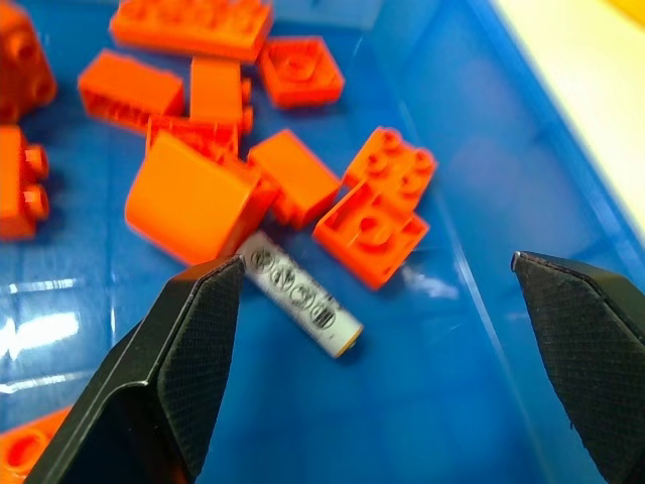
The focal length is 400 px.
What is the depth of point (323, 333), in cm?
12.5
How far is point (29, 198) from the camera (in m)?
0.119
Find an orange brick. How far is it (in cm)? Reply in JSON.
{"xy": [124, 91], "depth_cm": 13.9}
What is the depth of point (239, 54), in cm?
17.0
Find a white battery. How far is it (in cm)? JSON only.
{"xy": [272, 269], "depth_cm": 12.9}
